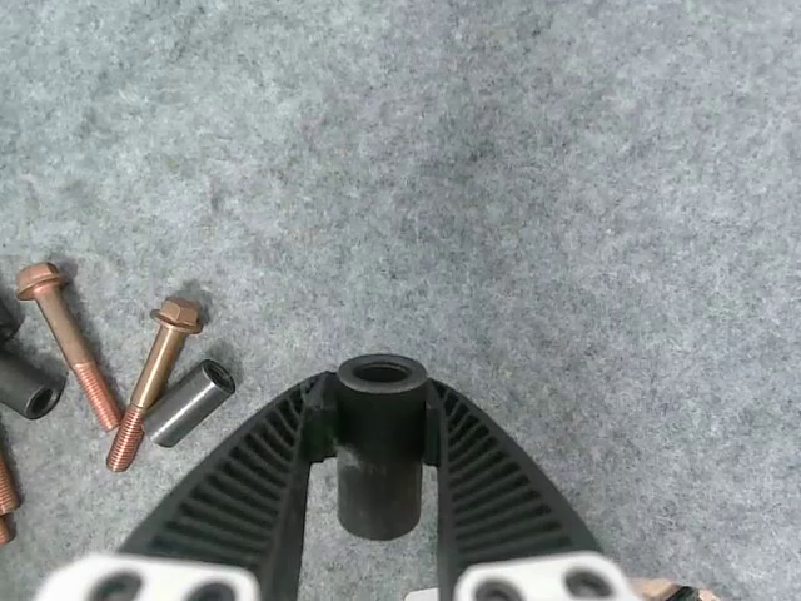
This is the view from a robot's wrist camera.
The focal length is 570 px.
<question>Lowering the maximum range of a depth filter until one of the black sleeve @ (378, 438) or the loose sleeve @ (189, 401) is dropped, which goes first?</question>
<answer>the loose sleeve</answer>
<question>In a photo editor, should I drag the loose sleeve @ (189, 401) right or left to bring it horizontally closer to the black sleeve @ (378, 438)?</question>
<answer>right</answer>
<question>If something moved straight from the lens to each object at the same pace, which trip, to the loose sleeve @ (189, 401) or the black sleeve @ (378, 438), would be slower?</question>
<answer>the loose sleeve</answer>
